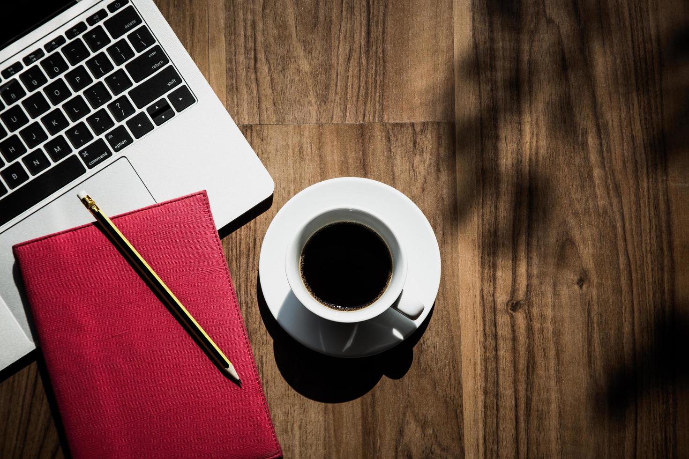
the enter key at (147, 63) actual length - 3.2 centimetres.
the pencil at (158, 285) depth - 36.5 centimetres.
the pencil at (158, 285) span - 18.4 centimetres.
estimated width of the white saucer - 14.3 centimetres.
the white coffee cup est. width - 8.2 centimetres.
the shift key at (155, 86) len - 4.2 centimetres.
